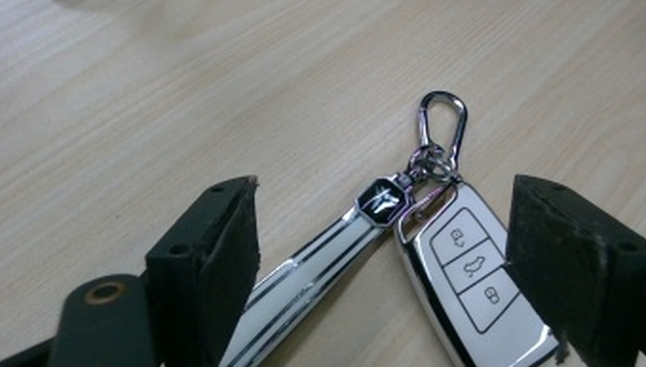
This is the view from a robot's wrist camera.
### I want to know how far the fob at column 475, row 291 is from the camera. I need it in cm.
13.6 cm

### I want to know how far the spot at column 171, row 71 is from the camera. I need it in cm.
19.0 cm

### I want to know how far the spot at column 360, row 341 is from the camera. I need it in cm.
14.5 cm

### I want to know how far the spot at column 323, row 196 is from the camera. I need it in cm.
16.6 cm

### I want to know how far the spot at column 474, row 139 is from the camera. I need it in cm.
17.8 cm

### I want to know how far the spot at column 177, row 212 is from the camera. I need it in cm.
16.3 cm

